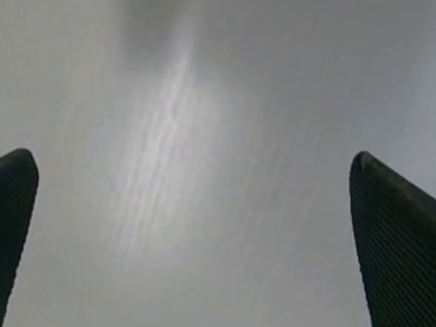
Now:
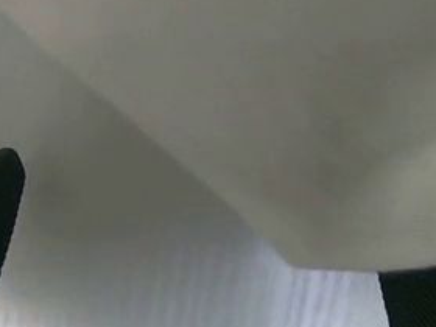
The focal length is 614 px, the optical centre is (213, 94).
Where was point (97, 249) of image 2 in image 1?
out of view
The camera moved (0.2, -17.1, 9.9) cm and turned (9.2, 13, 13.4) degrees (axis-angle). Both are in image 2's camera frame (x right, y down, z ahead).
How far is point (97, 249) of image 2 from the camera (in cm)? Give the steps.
Same point in image 1: out of view, so can't triangulate
Estimated depth ≈ 15.9 cm
